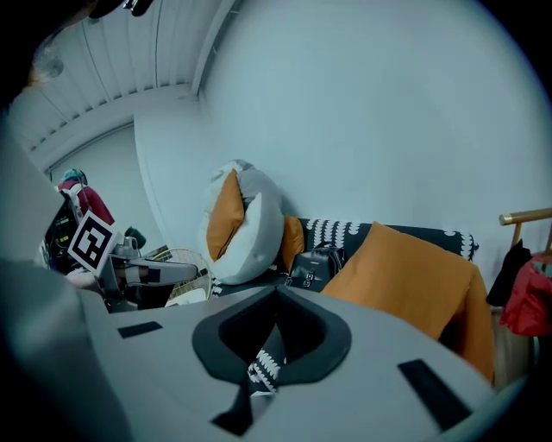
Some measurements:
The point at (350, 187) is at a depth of 0.525 meters.
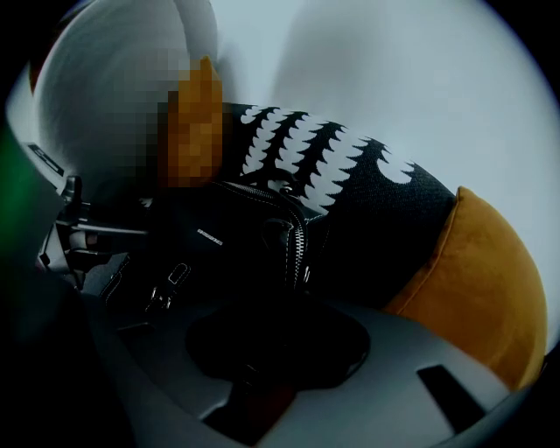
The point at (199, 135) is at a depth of 0.175 meters.
